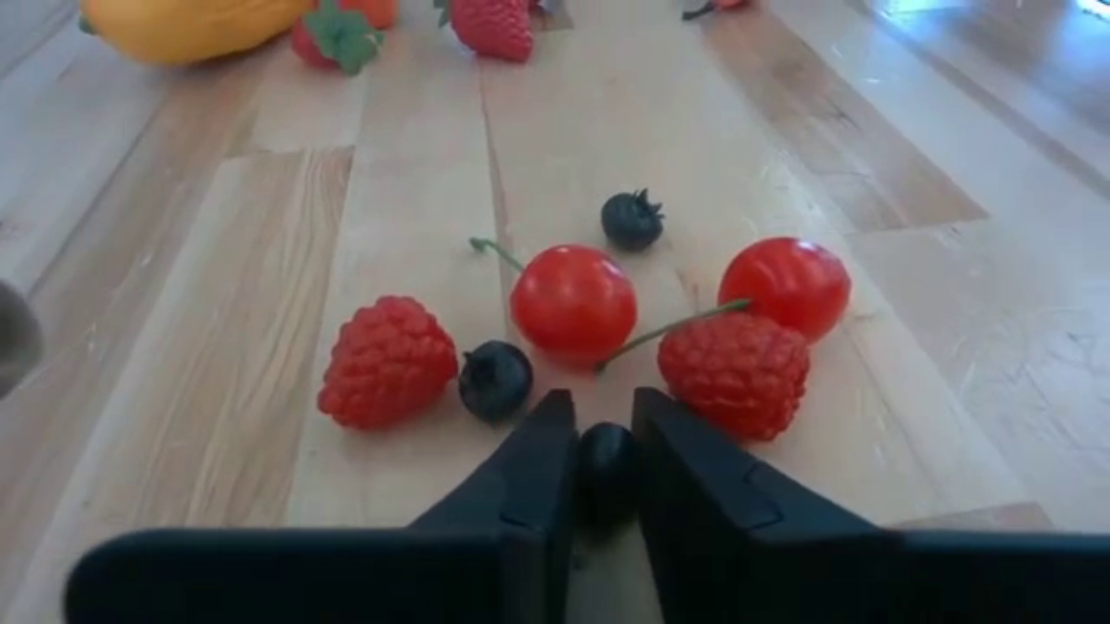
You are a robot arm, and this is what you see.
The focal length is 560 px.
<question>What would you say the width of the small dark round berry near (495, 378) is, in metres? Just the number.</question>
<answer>0.014</answer>
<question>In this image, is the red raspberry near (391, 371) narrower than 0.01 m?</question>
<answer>no</answer>
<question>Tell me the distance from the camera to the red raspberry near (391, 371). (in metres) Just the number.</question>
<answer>0.105</answer>
